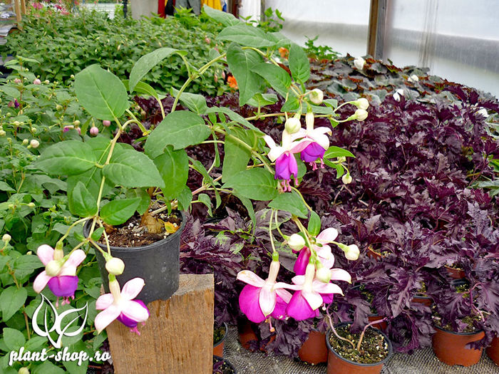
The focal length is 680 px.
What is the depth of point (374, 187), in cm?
142.1
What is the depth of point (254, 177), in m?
0.787
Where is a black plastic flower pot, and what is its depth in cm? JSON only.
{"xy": [147, 265], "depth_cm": 79.9}
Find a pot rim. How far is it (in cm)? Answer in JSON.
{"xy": [141, 247], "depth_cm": 78.1}
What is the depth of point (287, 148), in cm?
74.7
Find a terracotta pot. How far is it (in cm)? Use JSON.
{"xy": [351, 365], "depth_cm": 117.4}
